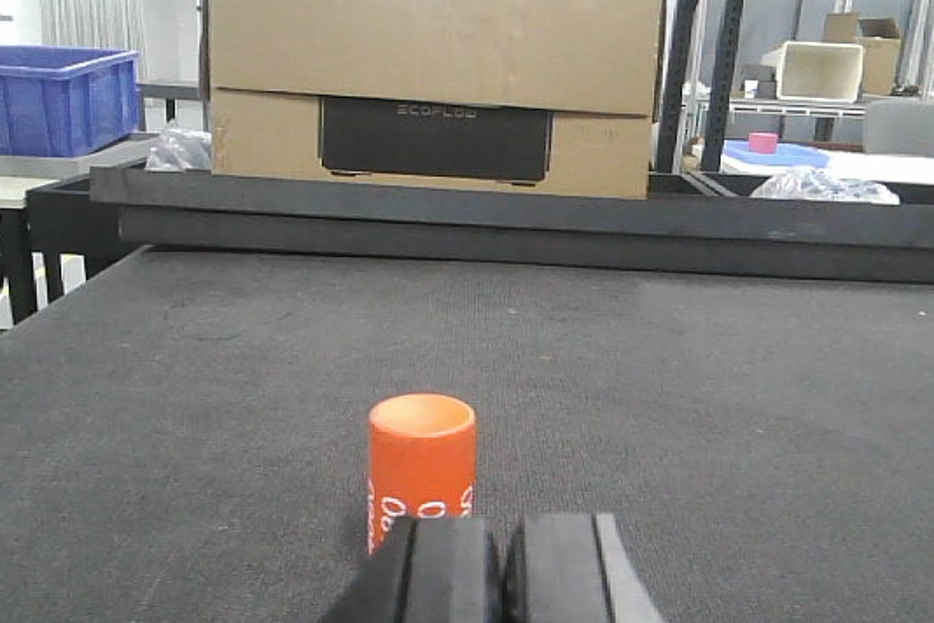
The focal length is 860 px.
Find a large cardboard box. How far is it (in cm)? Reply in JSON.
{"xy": [434, 77], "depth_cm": 85.6}
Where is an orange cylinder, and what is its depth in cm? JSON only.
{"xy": [422, 469], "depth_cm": 35.3}
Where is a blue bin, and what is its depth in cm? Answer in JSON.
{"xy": [44, 91], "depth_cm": 131.6}
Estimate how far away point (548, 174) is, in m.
0.89
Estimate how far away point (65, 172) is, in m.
1.34
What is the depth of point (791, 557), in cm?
41.3
